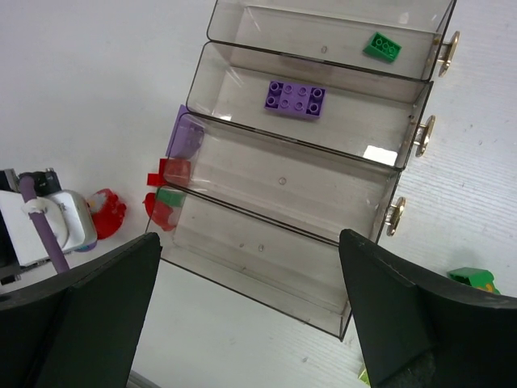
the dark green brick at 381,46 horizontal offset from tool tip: right: 13.4cm
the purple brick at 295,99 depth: 34.8cm
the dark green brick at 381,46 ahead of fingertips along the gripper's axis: 25.3cm
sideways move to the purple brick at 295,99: right: 4.5cm
